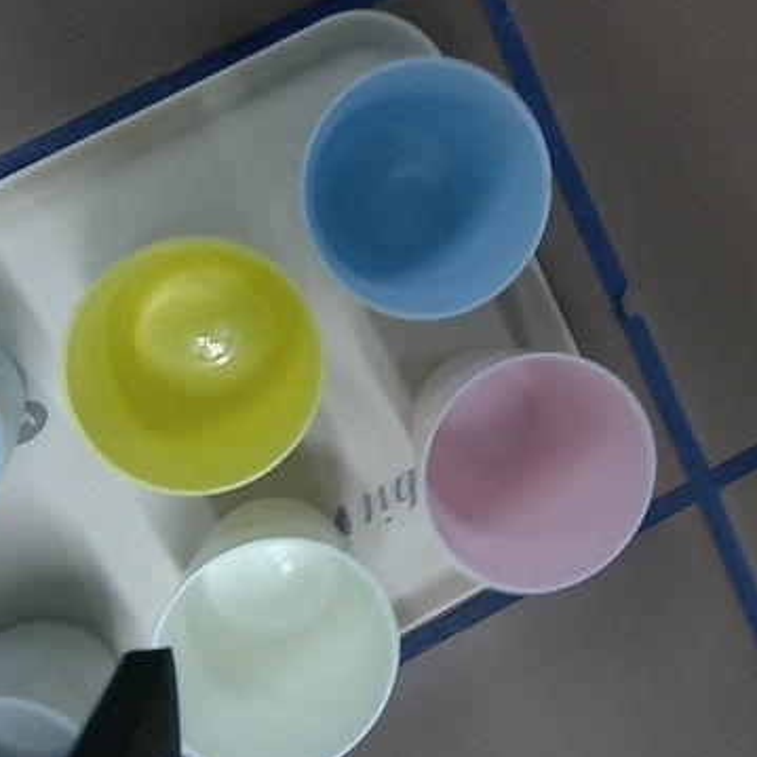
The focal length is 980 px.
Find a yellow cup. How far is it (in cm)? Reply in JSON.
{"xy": [192, 353], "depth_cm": 35.4}
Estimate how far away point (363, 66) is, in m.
0.364
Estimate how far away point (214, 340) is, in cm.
35.4
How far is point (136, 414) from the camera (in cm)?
31.6
